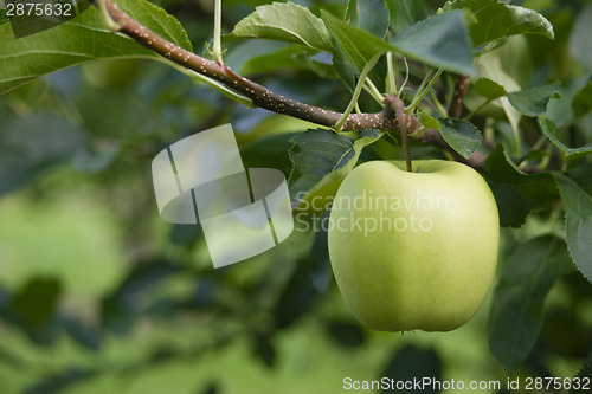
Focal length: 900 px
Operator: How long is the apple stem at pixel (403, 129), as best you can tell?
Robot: 3.5 centimeters
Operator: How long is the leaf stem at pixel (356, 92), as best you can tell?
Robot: 3.7 centimeters
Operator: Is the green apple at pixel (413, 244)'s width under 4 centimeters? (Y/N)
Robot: N
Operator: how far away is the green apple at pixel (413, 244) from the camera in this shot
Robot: 39.3 centimeters
